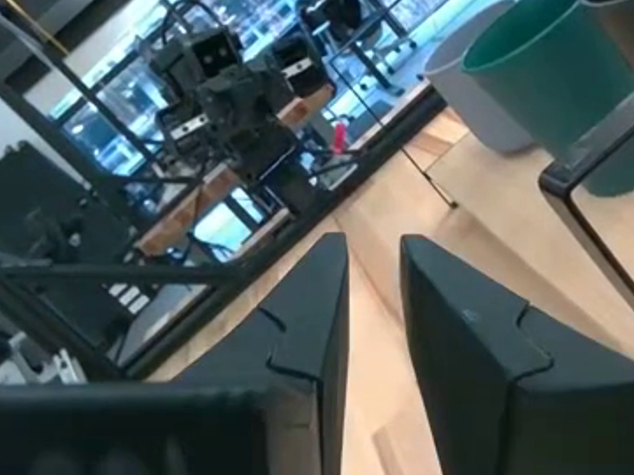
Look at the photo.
1. Ignoring left-right and up-down, how far ahead of the fingers along the gripper's axis is the dark teal tapered cup at (543, 58)?
about 17.8 centimetres
2. What side-to-side motion aligns the claw with the dark teal tapered cup at (543, 58)?
right: 9.0 centimetres
3. Please tell me how far I should go up or down in the end effector's frame to center on the dark teal tapered cup at (543, 58).
up: 0.4 centimetres
